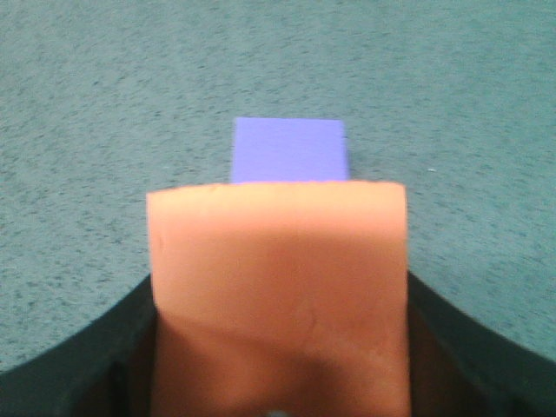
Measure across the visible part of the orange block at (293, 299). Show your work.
Physical span ≈ 5.4 cm
Opposite edges: (155, 302), (405, 298)
Apparent span = √((405 − 155)² + (302 − 298)²) = 250 px
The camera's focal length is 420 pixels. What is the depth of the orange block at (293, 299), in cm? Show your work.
Distance from the camera = focal length × physical span ÷ apparent span = 420 × 5.4 ÷ 250 = 9.1 cm
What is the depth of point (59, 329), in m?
0.239
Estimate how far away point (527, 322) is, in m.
0.242
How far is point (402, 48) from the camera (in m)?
0.354
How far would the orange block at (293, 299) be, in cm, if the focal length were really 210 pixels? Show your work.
Distance from the camera = focal length × physical span ÷ apparent span = 210 × 5.4 ÷ 250 = 4.5 cm
